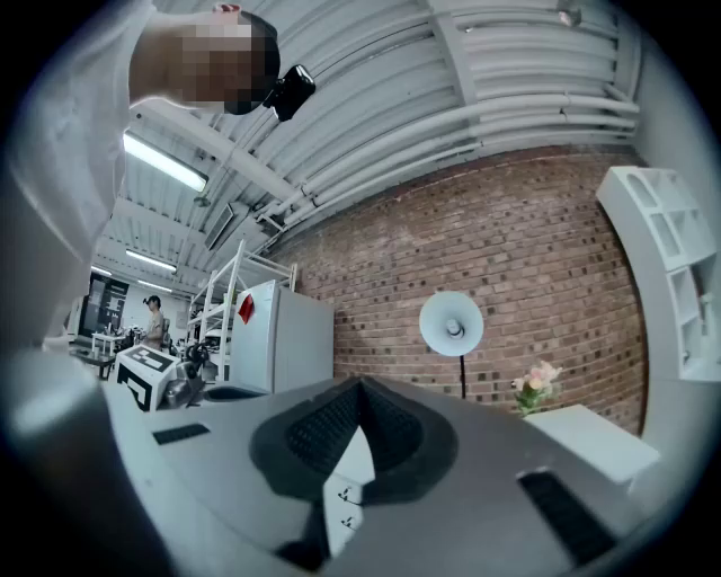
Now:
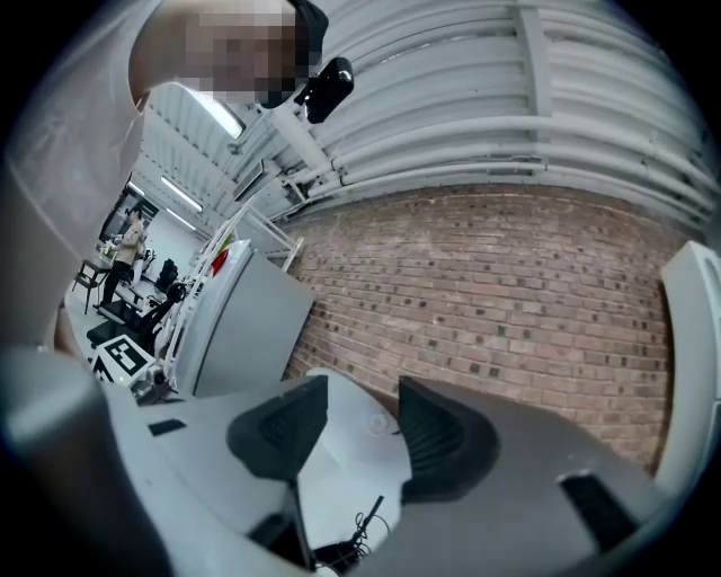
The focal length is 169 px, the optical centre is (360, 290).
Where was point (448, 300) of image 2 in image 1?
[440, 273]
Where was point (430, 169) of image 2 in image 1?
[390, 173]
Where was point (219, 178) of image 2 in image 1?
[185, 233]
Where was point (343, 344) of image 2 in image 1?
[373, 335]
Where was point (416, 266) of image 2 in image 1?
[406, 256]
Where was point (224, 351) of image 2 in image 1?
[286, 379]
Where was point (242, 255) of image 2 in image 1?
[274, 293]
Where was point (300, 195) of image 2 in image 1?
[276, 225]
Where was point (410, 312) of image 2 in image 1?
[416, 292]
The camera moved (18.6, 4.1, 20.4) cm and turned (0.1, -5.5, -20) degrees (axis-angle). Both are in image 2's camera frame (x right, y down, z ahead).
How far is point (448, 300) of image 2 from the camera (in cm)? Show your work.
In image 1: (440, 273)
Lens distortion: small
With the camera's turn undone = (440, 273) rotated by (-0.1, 5.5, 20) degrees = (462, 305)
Shift in x = 462 − 448 = 14 px
Pixels from centre = 462 − 360 = 102 px
Depth = (focal length × move right − pixels from centre × move ahead) ÷ shift = (169 × 18.6 − 102 × 20.4) ÷ 14 = (3143.4 − 2080.8) ÷ 14 = 1062.6 ÷ 14 = 75.9 cm
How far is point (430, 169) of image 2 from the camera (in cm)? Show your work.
In image 1: (390, 173)
Lens distortion: too large to triangulate
Estimated depth ≈ 100.8 cm
